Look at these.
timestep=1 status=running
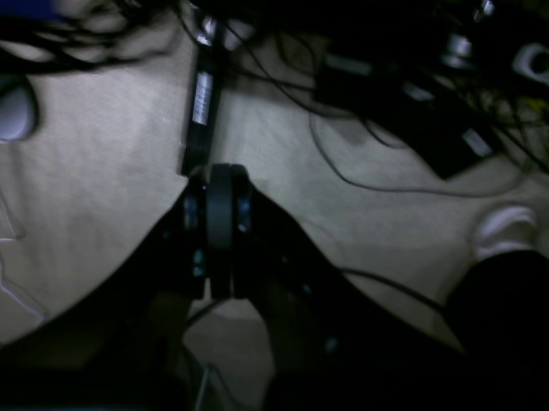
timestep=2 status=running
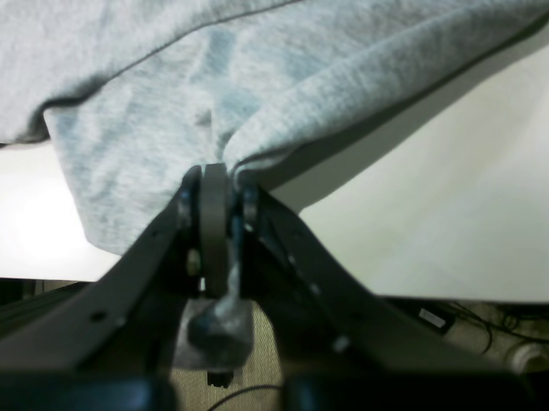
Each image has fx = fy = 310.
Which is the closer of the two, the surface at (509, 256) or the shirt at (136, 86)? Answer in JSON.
{"result": "surface at (509, 256)"}
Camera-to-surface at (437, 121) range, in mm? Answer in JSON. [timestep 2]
{"result_mm": 127}
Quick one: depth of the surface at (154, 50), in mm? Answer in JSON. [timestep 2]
{"result_mm": 143}
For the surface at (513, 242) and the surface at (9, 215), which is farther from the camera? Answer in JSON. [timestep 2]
{"result": "surface at (9, 215)"}
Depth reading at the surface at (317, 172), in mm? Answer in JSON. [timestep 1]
{"result_mm": 314}
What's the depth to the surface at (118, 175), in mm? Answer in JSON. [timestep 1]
{"result_mm": 330}
